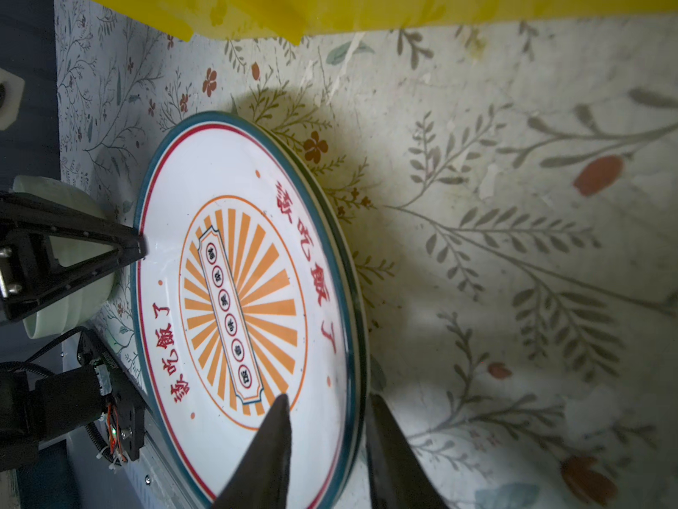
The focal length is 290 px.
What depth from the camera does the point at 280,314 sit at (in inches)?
5.42

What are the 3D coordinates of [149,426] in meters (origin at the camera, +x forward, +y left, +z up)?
(0.291, 0.196, -0.166)

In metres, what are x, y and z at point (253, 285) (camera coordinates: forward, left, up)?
(0.148, 0.045, -0.015)

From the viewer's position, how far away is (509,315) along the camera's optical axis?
9.3 cm

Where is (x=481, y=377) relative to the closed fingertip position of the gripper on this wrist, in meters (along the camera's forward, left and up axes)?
(0.004, -0.052, 0.010)

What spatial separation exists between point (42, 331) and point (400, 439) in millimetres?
350

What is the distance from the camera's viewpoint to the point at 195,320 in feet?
0.612

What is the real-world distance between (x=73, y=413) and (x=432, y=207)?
1.398 ft

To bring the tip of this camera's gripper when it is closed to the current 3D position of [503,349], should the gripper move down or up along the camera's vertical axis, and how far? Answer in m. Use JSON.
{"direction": "up", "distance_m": 0.020}

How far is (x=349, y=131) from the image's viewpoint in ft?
0.401

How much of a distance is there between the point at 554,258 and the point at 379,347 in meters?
0.069

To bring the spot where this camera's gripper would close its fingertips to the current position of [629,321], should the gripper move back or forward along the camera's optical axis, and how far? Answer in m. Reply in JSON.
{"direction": "back", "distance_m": 0.018}

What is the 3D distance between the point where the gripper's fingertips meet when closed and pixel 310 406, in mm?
33

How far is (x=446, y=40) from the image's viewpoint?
9.7 cm

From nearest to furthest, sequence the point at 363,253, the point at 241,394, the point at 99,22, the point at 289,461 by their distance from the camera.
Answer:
the point at 289,461, the point at 363,253, the point at 241,394, the point at 99,22

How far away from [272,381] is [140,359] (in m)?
0.126

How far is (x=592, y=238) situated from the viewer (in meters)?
0.080

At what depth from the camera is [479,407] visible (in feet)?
0.329

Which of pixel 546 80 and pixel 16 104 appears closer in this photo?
pixel 546 80

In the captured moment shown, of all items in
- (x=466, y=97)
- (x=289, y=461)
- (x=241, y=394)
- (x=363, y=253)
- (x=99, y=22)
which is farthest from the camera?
(x=99, y=22)

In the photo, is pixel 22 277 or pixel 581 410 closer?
pixel 581 410

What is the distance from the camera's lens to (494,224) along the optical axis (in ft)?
0.305

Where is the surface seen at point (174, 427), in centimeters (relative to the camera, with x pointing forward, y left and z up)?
(18.9, 11.0, -10.8)

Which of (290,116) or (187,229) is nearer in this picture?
(290,116)

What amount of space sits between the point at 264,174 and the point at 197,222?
0.074 metres

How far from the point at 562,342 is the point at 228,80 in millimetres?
200

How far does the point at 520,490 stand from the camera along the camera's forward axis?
95mm
